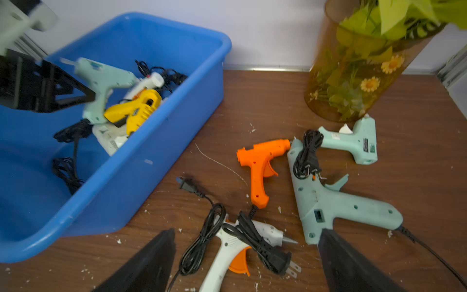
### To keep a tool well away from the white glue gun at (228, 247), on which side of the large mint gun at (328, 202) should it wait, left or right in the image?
right

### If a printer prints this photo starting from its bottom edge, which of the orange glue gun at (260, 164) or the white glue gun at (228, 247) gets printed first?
the white glue gun

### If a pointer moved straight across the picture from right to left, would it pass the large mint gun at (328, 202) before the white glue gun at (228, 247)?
yes

